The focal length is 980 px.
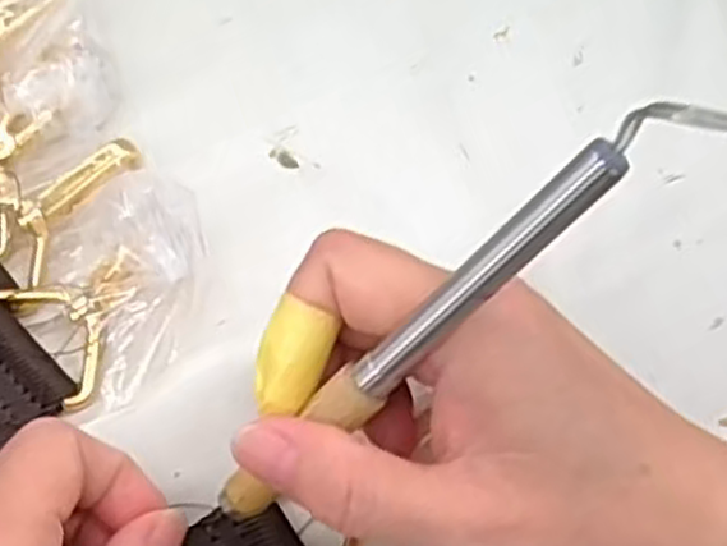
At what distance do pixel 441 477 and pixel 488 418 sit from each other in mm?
16

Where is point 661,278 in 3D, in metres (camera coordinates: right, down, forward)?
(0.093, 0.001, 0.316)

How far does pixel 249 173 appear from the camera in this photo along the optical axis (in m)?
0.32

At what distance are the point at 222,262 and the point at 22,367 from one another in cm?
6.7

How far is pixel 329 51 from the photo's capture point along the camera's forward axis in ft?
1.15

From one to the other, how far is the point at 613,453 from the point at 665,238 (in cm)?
13.1

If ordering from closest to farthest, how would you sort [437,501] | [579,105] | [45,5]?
[437,501]
[45,5]
[579,105]

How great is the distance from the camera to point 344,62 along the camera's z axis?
34.9 centimetres

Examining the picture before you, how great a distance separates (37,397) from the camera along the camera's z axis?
266mm

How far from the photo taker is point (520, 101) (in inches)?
13.68

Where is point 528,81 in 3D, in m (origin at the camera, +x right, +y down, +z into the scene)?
(0.058, -0.069, 0.353)

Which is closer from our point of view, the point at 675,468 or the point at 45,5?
the point at 675,468

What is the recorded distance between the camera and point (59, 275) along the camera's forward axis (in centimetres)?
28.9

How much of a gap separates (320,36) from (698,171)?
139 millimetres

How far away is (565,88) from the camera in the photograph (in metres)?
0.35

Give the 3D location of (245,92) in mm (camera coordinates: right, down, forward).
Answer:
(-41, -63, 336)

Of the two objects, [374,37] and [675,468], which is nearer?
[675,468]

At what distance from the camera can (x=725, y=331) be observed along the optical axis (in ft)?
1.01

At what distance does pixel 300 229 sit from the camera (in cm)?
30.9

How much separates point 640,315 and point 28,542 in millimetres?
196

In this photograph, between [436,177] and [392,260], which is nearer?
[392,260]

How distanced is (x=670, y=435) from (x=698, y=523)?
0.02 m

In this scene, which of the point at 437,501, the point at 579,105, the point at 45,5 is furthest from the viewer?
the point at 579,105
